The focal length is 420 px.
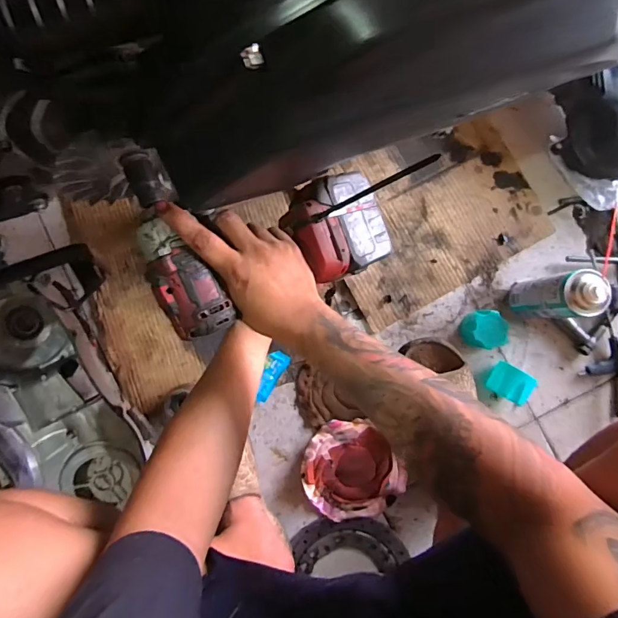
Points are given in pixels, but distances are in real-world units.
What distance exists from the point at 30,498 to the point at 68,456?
12.31 inches

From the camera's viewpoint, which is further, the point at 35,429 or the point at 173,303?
the point at 35,429

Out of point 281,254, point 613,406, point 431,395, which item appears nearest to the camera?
point 431,395

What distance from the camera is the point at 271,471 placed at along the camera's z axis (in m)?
0.701

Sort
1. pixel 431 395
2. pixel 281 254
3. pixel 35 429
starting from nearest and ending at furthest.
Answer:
pixel 431 395 < pixel 281 254 < pixel 35 429

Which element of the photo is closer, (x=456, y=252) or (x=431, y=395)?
(x=431, y=395)

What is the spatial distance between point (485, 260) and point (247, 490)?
530 millimetres

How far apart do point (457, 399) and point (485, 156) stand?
54.4cm

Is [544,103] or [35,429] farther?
[544,103]

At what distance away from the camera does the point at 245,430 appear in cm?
44.0

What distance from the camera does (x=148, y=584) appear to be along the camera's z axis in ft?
0.963

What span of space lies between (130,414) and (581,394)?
0.725 metres

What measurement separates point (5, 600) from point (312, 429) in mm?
455

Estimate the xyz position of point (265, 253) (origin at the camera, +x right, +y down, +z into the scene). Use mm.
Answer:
(-39, -51, 382)

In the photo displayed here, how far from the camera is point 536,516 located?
283 mm

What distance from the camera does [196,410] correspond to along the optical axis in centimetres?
41.4

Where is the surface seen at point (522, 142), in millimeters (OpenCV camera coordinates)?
(370, -289, 727)

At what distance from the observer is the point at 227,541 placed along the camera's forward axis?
0.561 metres

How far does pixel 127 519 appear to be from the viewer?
1.167ft

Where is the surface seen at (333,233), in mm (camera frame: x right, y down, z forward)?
(27, -81, 449)

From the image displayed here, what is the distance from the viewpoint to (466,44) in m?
0.228

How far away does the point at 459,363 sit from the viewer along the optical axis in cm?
66.0

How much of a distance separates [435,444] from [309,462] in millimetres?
385
